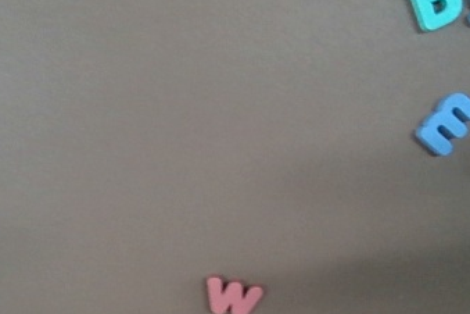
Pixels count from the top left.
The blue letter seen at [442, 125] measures 2.5 centimeters across.
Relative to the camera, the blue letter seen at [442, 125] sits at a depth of 33.5 centimeters.
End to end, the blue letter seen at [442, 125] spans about 3.9 centimeters.
